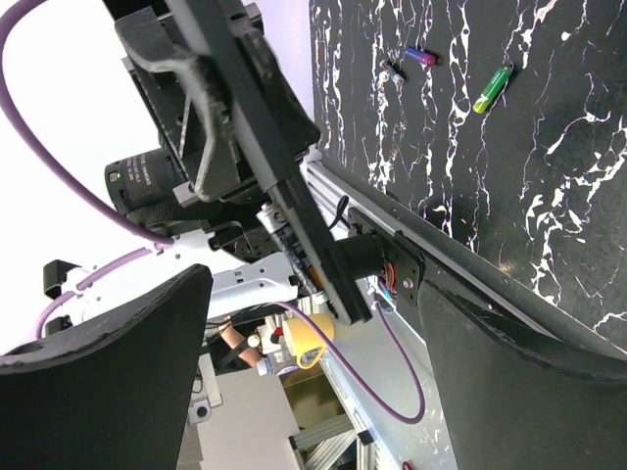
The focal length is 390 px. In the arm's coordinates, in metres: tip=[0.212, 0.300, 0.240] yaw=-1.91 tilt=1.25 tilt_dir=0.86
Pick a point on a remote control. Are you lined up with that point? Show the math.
Remote control: at (265, 157)
Going straight down, the gripper lands at: (312, 289)
Gap right in the picture ≈ -0.003 m
Gap up in the picture ≈ 0.054 m
Picture right, in the arm's axes = (cos(yaw), sin(yaw)) = (cos(-1.91), sin(-1.91)) = (-0.333, -0.943)
Picture up, in the arm's axes = (-sin(yaw), cos(yaw)) = (0.943, -0.333)
Move = gap right * picture right + gap up * picture up = -0.003 * (-0.333, -0.943) + 0.054 * (0.943, -0.333) = (0.052, -0.015) m
Target = tip + move = (0.212, 0.300) + (0.052, -0.015) = (0.264, 0.285) m
Length of the move = sqrt(0.052^2 + (-0.015)^2) = 0.054 m
Lined up (within 0.02 m)? 0.054 >= 0.02, so no
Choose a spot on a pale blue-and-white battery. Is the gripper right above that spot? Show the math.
Pale blue-and-white battery: at (294, 248)
Going straight down, the gripper lands at: (312, 289)
Gap right in the picture ≈ -0.004 m
Gap up in the picture ≈ 0.018 m
Picture right, in the arm's axes = (cos(yaw), sin(yaw)) = (cos(-1.91), sin(-1.91)) = (-0.333, -0.943)
Picture up, in the arm's axes = (-sin(yaw), cos(yaw)) = (0.943, -0.333)
Move = gap right * picture right + gap up * picture up = -0.004 * (-0.333, -0.943) + 0.018 * (0.943, -0.333) = (0.018, -0.002) m
Target = tip + move = (0.212, 0.300) + (0.018, -0.002) = (0.230, 0.298) m
Length of the move = sqrt(0.018^2 + (-0.002)^2) = 0.018 m
Lined up (within 0.02 m)? 0.018 < 0.02, so yes
